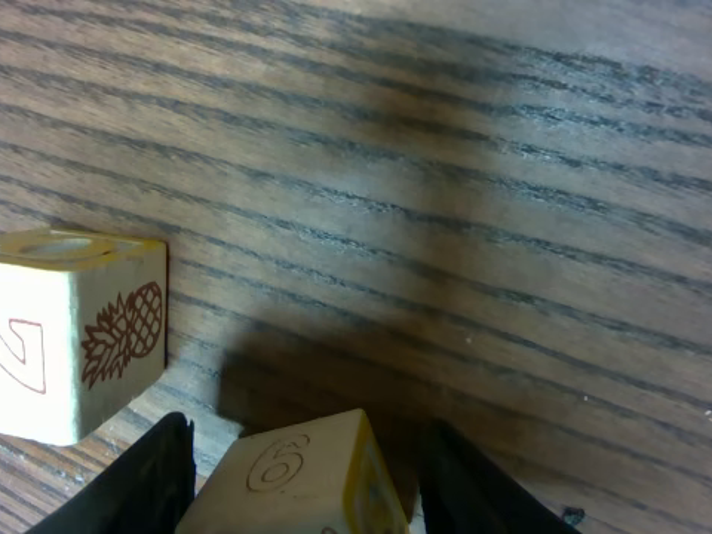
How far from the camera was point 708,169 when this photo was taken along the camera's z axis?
0.08 meters

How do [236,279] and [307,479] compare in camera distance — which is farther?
[236,279]

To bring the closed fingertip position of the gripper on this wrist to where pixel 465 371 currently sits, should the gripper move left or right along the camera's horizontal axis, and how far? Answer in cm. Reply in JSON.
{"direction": "right", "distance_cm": 2.9}

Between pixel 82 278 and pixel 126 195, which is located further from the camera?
pixel 126 195

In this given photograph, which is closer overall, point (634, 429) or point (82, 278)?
point (82, 278)

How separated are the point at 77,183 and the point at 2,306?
36 millimetres

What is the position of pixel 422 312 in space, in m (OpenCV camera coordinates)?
(0.013, 0.009, 0.094)

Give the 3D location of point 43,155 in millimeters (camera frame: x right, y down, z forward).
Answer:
(-68, -24, 98)

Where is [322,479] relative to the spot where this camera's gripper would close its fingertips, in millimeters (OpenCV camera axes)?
(3, -1, -20)

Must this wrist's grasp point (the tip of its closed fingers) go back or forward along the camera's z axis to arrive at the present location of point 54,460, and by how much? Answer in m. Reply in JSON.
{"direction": "forward", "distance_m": 0.020}

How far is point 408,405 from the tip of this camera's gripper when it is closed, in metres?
0.02

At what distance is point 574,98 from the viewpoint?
0.275ft

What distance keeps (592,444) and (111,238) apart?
104 mm

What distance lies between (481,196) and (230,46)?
55mm

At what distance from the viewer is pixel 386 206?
9.1 cm

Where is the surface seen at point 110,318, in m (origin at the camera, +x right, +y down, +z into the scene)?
(-0.043, 0.009, 0.081)

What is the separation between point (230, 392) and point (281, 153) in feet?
0.17

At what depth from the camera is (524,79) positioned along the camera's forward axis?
0.276 ft

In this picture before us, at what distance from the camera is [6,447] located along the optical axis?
11.5 cm

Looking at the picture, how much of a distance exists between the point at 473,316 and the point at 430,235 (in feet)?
0.06

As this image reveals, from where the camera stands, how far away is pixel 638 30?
0.08 meters

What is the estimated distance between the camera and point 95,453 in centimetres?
11.2

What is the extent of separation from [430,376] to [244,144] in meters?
0.06

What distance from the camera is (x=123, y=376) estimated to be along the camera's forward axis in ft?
0.29

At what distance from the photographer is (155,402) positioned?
107 millimetres
